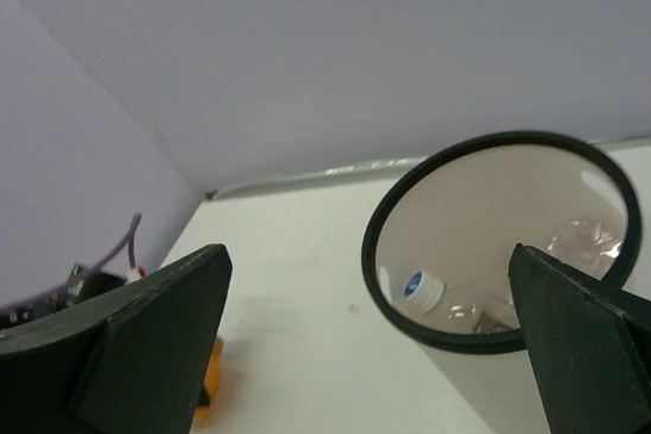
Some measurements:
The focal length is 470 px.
A gripper closing on the white cap at (425,290) needs an opening of about 2.7 cm.
The white cap at (425,290) and the bin at (494,192) are 10.6 cm apart.
Relative to the camera, the white cap at (425,290) sits at a depth of 37.8 cm.
